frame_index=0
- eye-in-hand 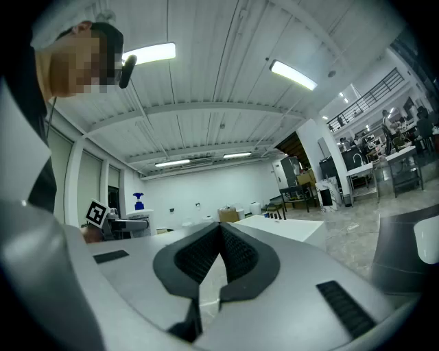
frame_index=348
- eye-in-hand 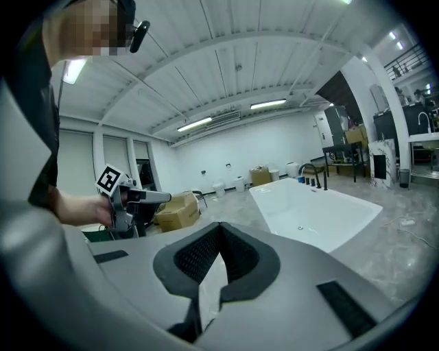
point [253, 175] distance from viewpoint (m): 3.54
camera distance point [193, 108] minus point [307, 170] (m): -0.57
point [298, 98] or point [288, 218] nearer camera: point [288, 218]
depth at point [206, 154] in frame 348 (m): 4.50
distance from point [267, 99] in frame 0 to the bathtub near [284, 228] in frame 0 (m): 2.55
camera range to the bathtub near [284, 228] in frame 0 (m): 1.10
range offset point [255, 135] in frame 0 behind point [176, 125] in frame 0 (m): 1.26
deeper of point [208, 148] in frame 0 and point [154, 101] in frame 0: point [208, 148] in frame 0
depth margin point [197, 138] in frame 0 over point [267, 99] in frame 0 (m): 0.97
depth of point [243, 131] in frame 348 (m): 4.13
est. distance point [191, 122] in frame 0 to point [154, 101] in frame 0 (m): 0.95
